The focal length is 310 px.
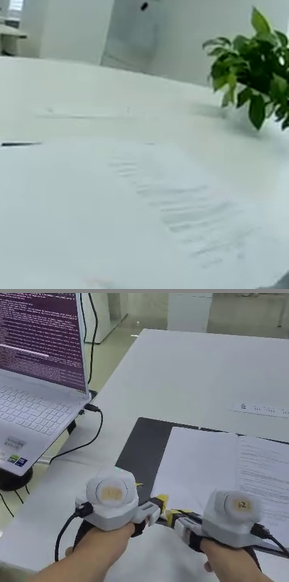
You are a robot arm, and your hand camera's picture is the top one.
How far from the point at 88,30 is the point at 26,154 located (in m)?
2.837

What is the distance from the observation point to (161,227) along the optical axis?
29.2cm

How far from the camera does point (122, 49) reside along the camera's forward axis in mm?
3629

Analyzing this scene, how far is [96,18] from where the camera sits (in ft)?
9.505

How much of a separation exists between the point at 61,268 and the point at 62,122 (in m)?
0.328

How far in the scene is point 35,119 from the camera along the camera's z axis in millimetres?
471

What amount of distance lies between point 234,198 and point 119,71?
3.015ft

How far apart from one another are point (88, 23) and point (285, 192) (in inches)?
109.16

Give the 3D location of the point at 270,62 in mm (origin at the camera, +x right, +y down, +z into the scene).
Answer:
(421, -251, 887)

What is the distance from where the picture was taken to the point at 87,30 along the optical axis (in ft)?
9.512

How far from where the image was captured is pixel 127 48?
11.649 feet

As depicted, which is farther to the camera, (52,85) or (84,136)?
(52,85)

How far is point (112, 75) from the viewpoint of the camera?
1079 mm

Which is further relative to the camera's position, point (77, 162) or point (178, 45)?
point (178, 45)

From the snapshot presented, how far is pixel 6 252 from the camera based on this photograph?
200 mm

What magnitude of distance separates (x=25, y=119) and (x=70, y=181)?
0.195 m

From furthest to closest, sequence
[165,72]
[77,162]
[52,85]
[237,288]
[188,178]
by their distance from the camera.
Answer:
[165,72], [52,85], [188,178], [77,162], [237,288]

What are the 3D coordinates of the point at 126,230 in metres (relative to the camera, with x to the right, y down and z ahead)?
(-0.014, 0.078, 0.272)

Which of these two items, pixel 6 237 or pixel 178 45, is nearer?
pixel 6 237

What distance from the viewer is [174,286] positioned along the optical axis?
0.736 feet

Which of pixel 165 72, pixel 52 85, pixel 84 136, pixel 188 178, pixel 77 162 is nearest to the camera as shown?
pixel 77 162

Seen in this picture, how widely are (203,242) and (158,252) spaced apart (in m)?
0.059

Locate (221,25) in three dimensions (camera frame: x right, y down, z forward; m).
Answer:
(0.839, -1.131, 2.784)
